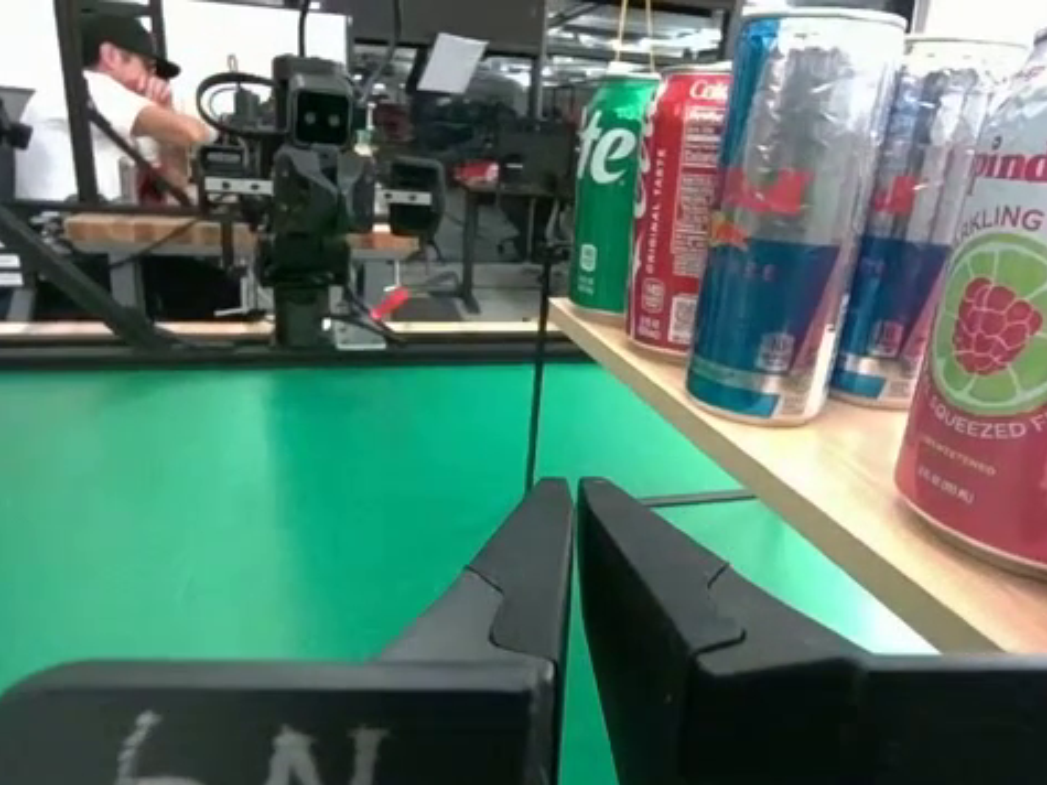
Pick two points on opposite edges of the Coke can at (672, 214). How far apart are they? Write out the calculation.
Actual size ~ 12.2 cm
Edges: (654, 351), (692, 65)
Size in pixels = sqrt((692 - 654)**2 + (351 - 65)**2) = 289 px
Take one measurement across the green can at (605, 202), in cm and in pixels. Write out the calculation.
Actual size ~ 11.8 cm
Edges: (590, 310), (623, 76)
Size in pixels = sqrt((623 - 590)**2 + (310 - 76)**2) = 236 px
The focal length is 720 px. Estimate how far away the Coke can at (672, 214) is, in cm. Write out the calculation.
Depth = focal length * actual size / size in pixels = 720 * 12.2 / 289 = 30.4 cm
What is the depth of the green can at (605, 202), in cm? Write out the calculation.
Depth = focal length * actual size / size in pixels = 720 * 11.8 / 236 = 36.0 cm
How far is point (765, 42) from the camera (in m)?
0.240
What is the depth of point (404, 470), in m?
0.573
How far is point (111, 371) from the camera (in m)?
0.754
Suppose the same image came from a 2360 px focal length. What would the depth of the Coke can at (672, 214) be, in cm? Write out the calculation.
Depth = focal length * actual size / size in pixels = 2360 * 12.2 / 289 = 99.6 cm
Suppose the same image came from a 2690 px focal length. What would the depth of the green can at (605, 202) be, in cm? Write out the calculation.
Depth = focal length * actual size / size in pixels = 2690 * 11.8 / 236 = 134.5 cm
